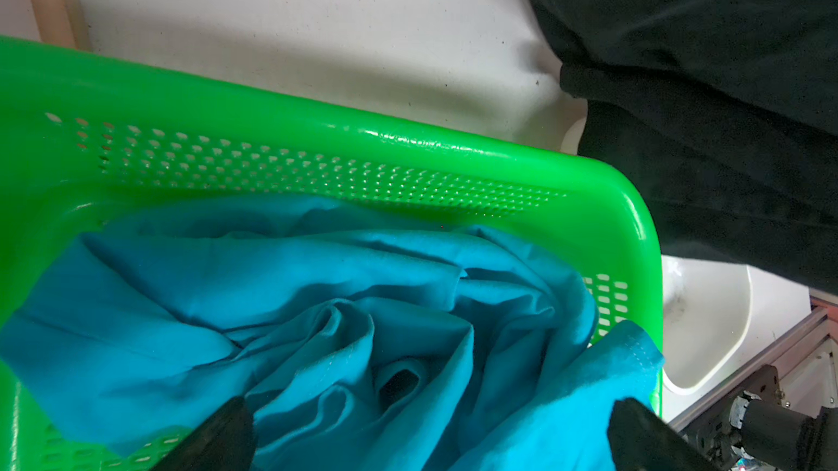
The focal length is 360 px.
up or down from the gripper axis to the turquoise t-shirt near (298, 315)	down
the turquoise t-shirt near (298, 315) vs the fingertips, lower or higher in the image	higher
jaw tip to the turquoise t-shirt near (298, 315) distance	0.094 meters
